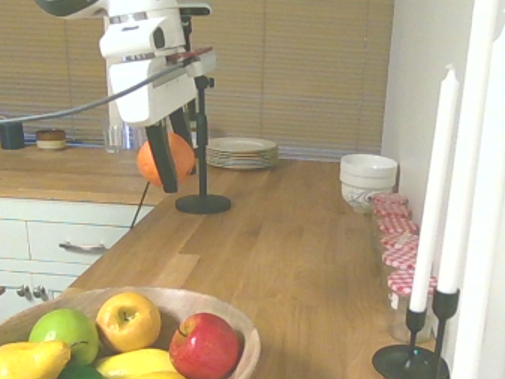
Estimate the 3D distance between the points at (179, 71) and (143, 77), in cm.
13.8
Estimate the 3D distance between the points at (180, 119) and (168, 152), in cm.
7.7
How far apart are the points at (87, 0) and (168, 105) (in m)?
0.148
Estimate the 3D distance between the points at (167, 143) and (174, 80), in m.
0.087
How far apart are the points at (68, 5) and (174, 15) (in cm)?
12.3
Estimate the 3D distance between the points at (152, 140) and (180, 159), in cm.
9.4
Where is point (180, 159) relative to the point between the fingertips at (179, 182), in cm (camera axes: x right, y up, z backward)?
-0.2, 3.3, -2.1
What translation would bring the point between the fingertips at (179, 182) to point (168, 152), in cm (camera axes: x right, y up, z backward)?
-0.2, 3.3, 5.8
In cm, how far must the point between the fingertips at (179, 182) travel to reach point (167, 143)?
7.5
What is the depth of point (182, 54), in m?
0.791
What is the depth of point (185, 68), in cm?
80.8
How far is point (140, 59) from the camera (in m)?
0.657
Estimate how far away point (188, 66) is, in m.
0.812
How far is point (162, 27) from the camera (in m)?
0.684
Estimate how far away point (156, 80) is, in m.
0.705
